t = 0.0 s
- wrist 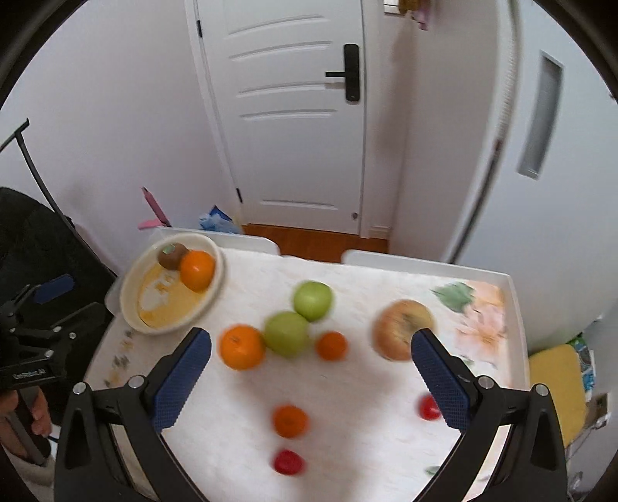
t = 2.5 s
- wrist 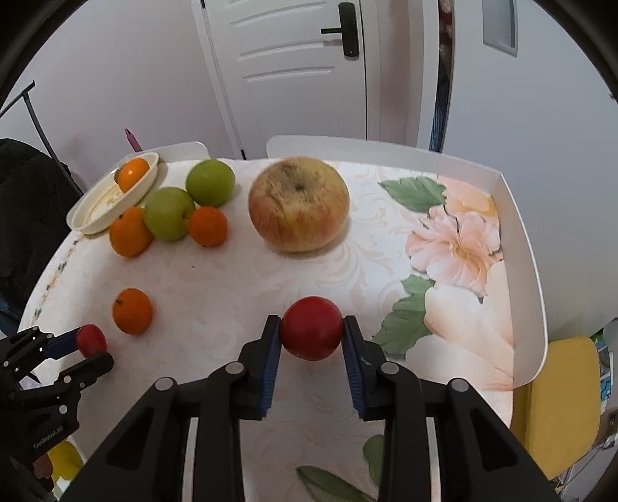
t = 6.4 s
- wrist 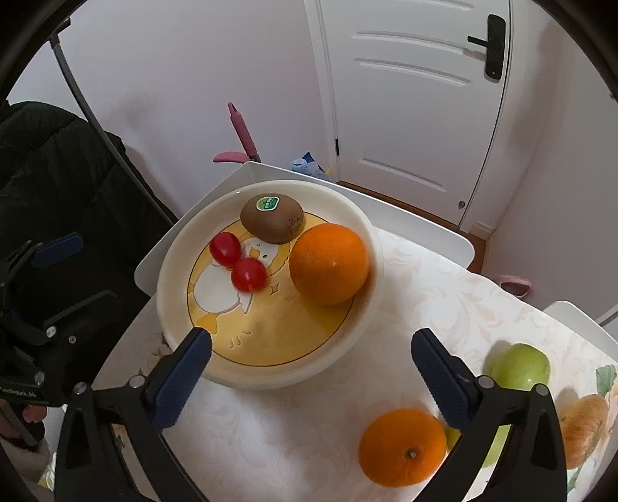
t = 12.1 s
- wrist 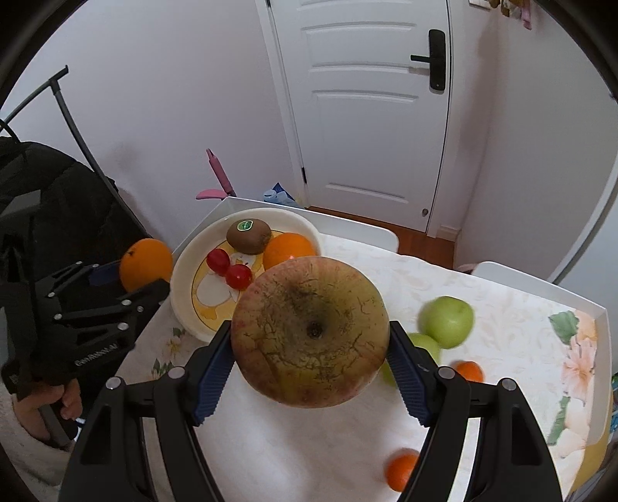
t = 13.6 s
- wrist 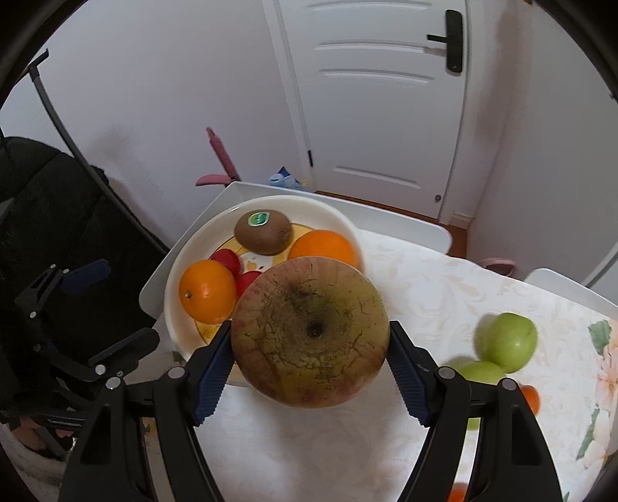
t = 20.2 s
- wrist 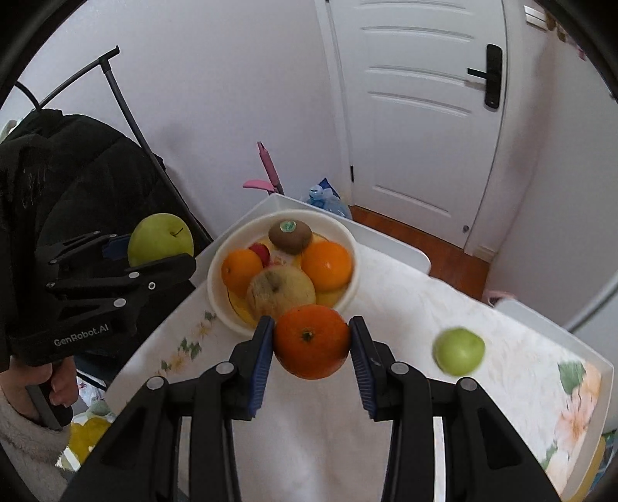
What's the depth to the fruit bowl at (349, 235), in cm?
30
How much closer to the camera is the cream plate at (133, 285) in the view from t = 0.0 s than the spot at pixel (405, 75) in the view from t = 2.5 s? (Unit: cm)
34
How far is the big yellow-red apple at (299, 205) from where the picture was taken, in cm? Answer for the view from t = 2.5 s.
14
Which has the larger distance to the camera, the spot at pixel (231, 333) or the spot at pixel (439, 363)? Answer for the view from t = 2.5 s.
spot at pixel (231, 333)
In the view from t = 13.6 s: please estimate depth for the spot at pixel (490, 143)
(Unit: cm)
67
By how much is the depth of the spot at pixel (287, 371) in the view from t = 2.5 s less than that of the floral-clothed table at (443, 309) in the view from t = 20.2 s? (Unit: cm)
12
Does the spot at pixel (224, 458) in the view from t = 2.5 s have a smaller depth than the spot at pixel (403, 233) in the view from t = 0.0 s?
yes
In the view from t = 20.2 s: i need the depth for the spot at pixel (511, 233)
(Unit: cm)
79
